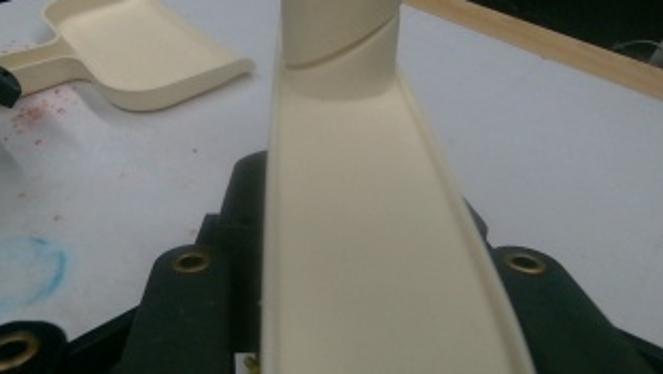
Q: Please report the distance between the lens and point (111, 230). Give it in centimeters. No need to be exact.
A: 23 cm
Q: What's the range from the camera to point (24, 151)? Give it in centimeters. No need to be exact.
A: 26 cm
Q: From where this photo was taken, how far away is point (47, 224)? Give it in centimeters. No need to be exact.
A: 23 cm
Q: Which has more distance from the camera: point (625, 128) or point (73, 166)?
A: point (625, 128)
